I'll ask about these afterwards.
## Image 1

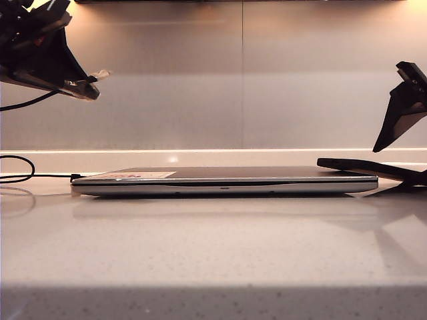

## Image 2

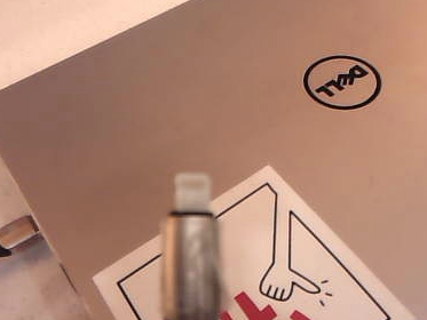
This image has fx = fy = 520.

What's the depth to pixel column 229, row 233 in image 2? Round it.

0.22m.

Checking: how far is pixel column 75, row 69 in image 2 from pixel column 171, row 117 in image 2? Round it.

0.07m.

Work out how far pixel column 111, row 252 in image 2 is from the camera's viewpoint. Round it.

0.22m.

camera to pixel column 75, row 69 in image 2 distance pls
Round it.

0.29m.

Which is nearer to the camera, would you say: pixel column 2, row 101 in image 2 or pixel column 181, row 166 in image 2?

Pixel column 181, row 166 in image 2.

